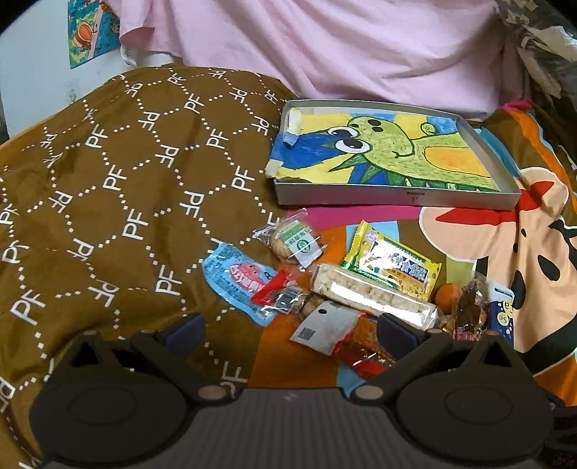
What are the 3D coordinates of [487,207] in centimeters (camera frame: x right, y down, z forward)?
(27.7, -6.0, 30.0)

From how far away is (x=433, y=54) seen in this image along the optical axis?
381 mm

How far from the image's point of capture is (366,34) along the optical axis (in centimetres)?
38.3

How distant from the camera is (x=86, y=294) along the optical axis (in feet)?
0.58

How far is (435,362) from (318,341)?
132 millimetres

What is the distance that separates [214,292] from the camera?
0.27 metres

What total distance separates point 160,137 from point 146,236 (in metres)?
0.14

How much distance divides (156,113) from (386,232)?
0.34 metres

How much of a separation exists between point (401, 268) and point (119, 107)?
1.395 feet

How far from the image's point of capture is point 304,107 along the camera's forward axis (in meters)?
0.45

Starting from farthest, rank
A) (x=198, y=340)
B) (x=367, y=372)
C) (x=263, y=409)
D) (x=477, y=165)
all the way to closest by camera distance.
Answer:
(x=477, y=165), (x=367, y=372), (x=198, y=340), (x=263, y=409)

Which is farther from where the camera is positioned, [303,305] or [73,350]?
[303,305]

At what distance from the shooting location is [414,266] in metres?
0.27

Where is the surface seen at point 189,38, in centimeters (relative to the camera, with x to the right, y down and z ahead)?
(-20.3, -42.0, 37.7)

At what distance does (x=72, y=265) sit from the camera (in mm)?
191

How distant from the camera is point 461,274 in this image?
281 mm

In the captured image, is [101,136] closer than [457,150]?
Yes

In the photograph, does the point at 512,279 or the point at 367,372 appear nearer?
the point at 367,372

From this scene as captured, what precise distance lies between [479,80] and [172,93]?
2.080 feet

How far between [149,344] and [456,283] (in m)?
0.29

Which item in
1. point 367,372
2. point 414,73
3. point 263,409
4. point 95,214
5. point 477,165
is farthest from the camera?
point 414,73

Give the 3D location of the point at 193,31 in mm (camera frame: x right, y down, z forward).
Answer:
(-194, -432, 369)

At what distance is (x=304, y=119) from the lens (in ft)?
1.48
